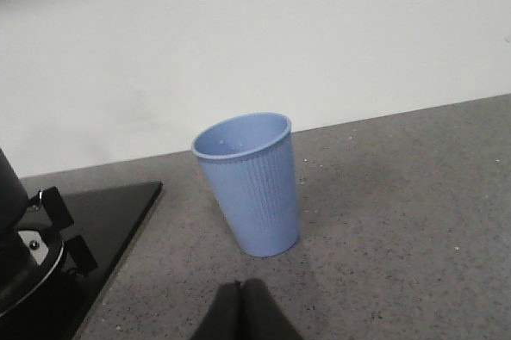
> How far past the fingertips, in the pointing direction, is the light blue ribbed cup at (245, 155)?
188 millimetres
